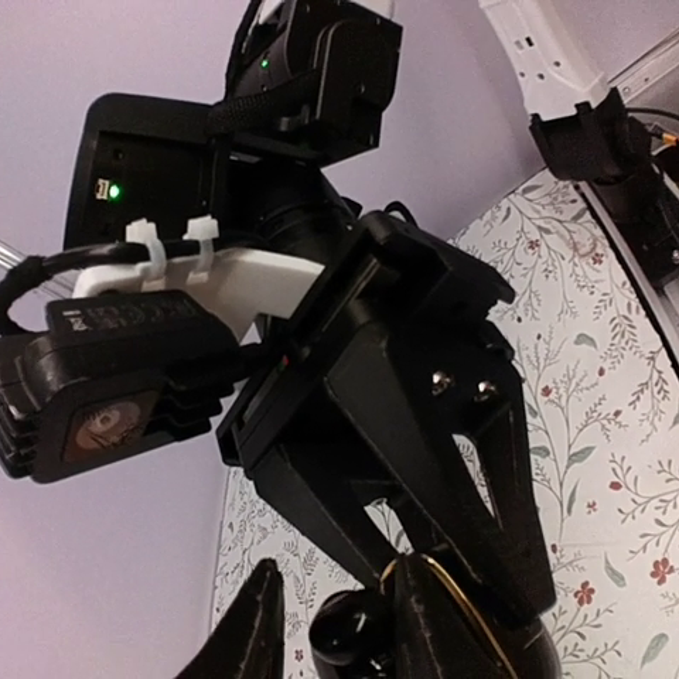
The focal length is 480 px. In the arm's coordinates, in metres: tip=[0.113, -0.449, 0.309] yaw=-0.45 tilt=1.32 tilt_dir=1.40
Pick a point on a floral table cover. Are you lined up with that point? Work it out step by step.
Floral table cover: pixel (655, 600)
Going straight down, the gripper lands at: (659, 614)
Offset right in the picture ≈ -0.001 m
Offset up in the picture ≈ 0.011 m
Picture right, in the arm's axes = (cos(yaw), sin(yaw)) = (cos(-0.45), sin(-0.45)) = (0.900, -0.435)
Picture up, in the arm's axes = (-sin(yaw), cos(yaw)) = (0.435, 0.900)
Move = offset right × picture right + offset up × picture up = -0.001 × (0.900, -0.435) + 0.011 × (0.435, 0.900) = (0.004, 0.010) m
Goal = tip + move = (0.113, -0.449) + (0.004, 0.010) = (0.117, -0.439) m
Distance to move = √(0.004² + 0.010²) = 0.011 m
Lined up (within 0.02 m)? 0.011 < 0.02, so yes
